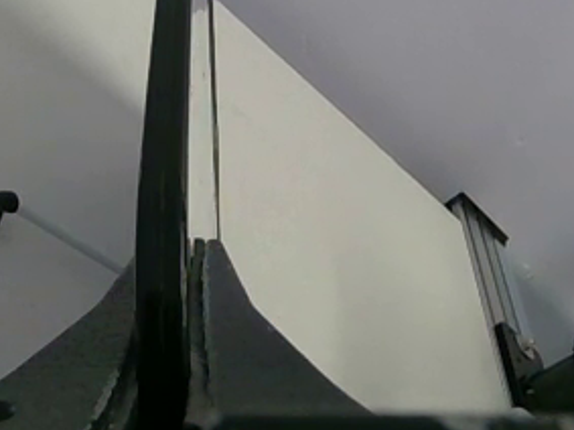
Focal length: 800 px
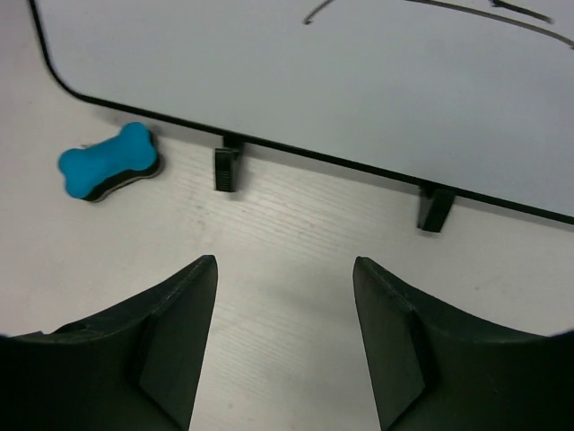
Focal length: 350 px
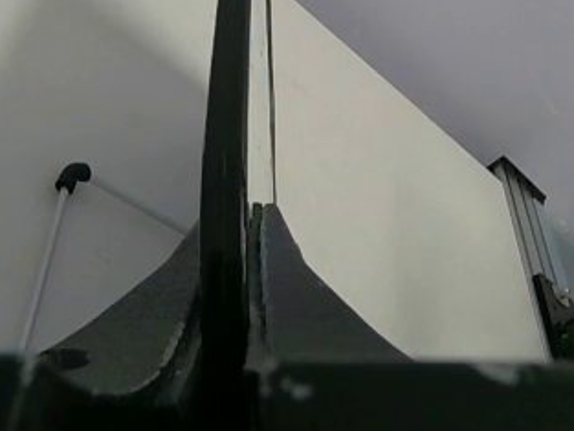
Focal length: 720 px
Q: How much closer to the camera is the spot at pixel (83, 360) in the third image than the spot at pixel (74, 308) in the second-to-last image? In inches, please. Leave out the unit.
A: 7.5
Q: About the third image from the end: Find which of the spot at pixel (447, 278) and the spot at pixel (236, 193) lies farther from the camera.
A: spot at pixel (447, 278)
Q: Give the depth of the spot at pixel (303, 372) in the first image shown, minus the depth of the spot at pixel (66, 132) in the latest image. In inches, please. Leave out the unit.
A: -13.5
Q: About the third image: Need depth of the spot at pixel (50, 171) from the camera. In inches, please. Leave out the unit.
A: 15.9
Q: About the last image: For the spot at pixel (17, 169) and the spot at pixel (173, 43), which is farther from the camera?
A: spot at pixel (173, 43)
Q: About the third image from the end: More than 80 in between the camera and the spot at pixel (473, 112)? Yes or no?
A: no
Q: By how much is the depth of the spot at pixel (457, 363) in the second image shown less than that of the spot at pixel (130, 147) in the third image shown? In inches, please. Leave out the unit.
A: 15.9
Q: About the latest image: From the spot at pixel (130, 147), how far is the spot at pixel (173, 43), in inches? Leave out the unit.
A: 5.7
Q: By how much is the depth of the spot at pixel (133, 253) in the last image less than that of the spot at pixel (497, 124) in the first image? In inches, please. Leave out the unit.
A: 20.9
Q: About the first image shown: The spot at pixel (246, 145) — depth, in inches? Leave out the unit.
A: 26.3
